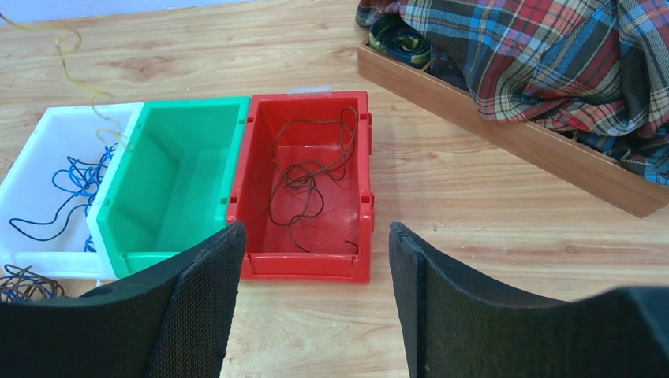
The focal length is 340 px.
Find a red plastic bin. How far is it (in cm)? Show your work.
Position in the image: (328, 234)
Edges: (298, 279), (304, 95)
Span in the image = sqrt((304 - 298)^2 + (279 - 95)^2) = 184 px
True span: about 17.9 cm
Depth = focal length * true span / span in the image = 340 * 17.9 / 184 = 33.1 cm
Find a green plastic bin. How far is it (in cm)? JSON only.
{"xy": [163, 208], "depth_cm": 38.0}
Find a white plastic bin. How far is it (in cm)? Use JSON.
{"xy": [63, 138], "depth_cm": 38.7}
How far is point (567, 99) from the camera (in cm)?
30.9
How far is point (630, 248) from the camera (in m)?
0.309
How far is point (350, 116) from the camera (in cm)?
35.0
